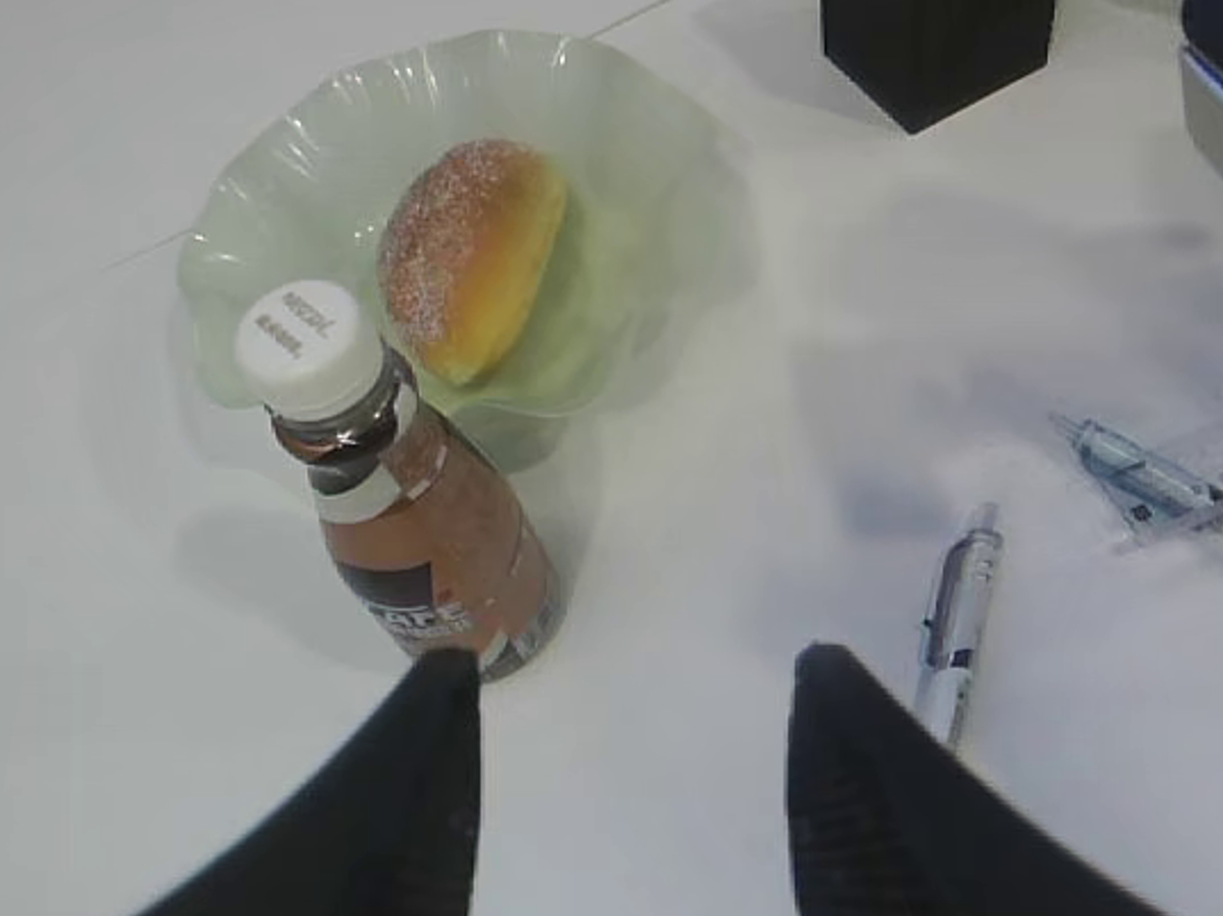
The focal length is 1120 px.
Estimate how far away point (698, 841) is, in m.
0.343
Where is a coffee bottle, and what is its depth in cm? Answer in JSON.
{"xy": [436, 548], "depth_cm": 31.4}
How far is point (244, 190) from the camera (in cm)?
46.8
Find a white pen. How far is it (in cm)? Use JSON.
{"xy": [966, 573], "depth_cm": 36.4}
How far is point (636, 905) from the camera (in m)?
0.337
